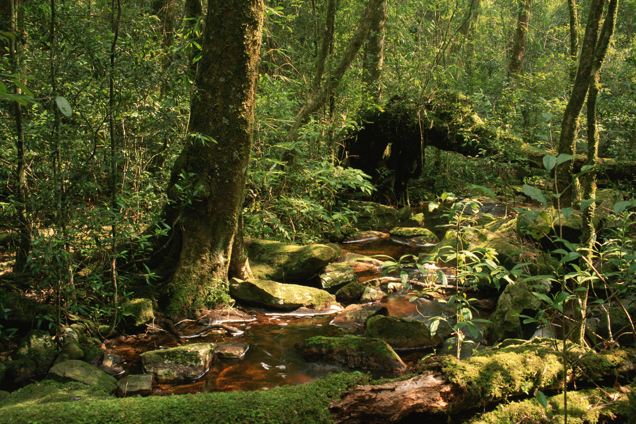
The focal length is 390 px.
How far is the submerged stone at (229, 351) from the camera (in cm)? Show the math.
Opposite edges: (214, 350), (247, 350)
Real span ≈ 33.9 cm
Span in the image = 247 - 214 = 33 px
Depth = focal length · real span / span in the image = 390 · 33.9 / 33 = 400.6 cm
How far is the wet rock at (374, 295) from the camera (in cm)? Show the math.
Opposite edges: (361, 295), (386, 295)
Real span ≈ 36.4 cm
Span in the image = 386 - 361 = 25 px
Depth = focal length · real span / span in the image = 390 · 36.4 / 25 = 567.8 cm
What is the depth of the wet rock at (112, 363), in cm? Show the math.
Opposite edges: (102, 362), (124, 372)
Real span ≈ 22.2 cm
Span in the image = √((124 - 102)² + (372 - 362)²) = 24 px
Depth = focal length · real span / span in the image = 390 · 22.2 / 24 = 360.8 cm
